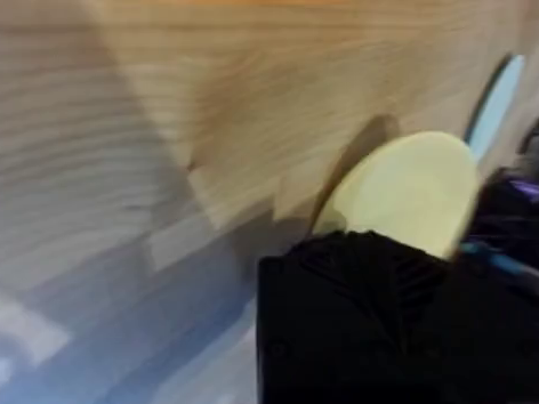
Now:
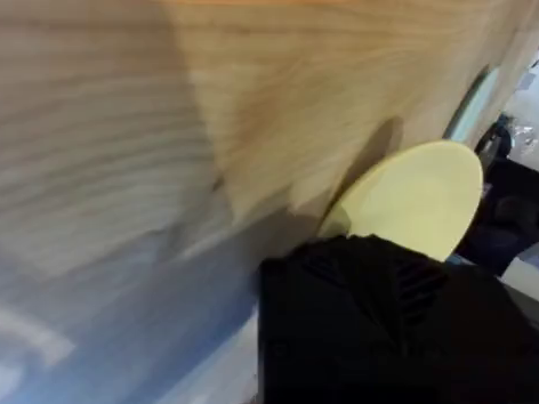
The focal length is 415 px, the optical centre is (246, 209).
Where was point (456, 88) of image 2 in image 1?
[469, 79]
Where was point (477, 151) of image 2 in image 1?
[524, 147]
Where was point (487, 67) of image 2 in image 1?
[509, 57]
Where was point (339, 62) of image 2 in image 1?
[304, 53]
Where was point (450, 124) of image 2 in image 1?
[473, 118]
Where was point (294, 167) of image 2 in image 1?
[274, 153]
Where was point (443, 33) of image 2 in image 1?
[433, 23]
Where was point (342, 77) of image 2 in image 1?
[311, 67]
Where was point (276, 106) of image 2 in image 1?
[239, 94]
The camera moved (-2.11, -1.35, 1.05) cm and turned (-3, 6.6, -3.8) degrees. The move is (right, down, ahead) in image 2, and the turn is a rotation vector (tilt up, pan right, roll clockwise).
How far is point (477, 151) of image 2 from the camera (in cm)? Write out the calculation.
In image 1: (524, 147)
Lens distortion: small
Corrected for the turn = (524, 147) rotated by (3, -6.6, 3.8) degrees = (465, 146)
Disparity in x = 465 − 477 = -12 px
Pixels from centre = 465 − 246 = 219 px
Depth = (focal length × move right − pixels from centre × move ahead) ÷ disparity = (415 × (-2.11) − 219 × 1.05) ÷ (-12) = (-875.65 − 229.95) ÷ (-12) = -1105.6 ÷ (-12) = 92.1 cm
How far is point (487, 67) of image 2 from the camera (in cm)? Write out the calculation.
In image 1: (509, 57)
Lens distortion: small
Corrected for the turn = (509, 57) rotated by (3, -6.6, 3.8) degrees = (460, 58)
Disparity in x = 460 − 487 = -27 px
Pixels from centre = 460 − 246 = 214 px
Depth = (focal length × move right − pixels from centre × move ahead) ÷ disparity = (415 × (-2.11) − 214 × 1.05) ÷ (-27) = (-875.65 − 224.7) ÷ (-27) = -1100.35 ÷ (-27) = 40.8 cm
